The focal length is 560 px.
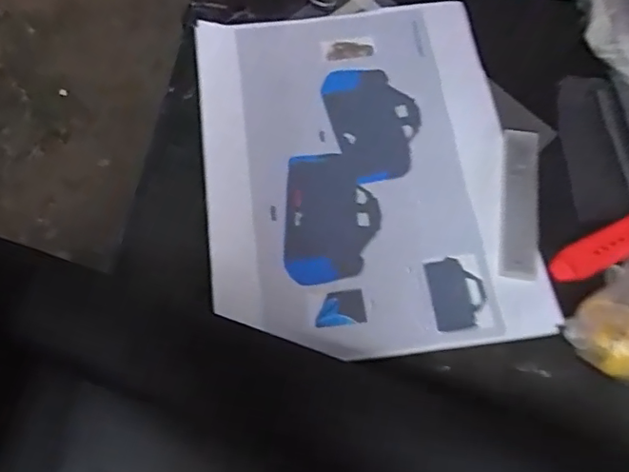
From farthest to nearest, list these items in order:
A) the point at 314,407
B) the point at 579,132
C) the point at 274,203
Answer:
the point at 579,132 > the point at 274,203 > the point at 314,407

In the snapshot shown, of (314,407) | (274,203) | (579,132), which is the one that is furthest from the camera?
(579,132)

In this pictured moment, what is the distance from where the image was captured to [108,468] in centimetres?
32.1

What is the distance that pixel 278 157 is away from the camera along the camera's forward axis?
41.1 centimetres

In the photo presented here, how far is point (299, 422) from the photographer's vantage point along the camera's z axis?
12.67 inches

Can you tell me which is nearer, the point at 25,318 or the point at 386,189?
the point at 25,318

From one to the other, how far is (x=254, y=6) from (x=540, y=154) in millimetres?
259

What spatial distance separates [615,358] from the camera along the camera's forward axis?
332mm

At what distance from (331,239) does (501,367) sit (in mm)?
137

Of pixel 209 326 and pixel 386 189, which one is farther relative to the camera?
pixel 386 189

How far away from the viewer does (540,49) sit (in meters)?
0.463

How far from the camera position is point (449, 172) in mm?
406

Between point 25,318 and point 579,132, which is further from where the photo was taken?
point 579,132

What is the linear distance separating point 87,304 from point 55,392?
0.052 metres

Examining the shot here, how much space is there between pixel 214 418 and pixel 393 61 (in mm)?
290

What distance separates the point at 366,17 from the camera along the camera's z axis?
0.459 m

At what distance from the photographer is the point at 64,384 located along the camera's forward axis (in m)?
0.323

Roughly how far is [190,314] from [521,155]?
10.05 inches

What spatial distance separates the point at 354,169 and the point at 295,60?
0.104 metres

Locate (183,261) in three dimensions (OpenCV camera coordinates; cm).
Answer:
(-8.5, 1.6, 36.7)

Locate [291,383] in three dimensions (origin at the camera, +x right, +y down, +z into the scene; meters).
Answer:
(-0.013, 0.085, 0.323)

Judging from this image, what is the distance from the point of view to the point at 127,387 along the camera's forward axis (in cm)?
32.6

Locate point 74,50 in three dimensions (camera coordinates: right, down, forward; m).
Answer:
(-0.685, -0.529, 1.614)
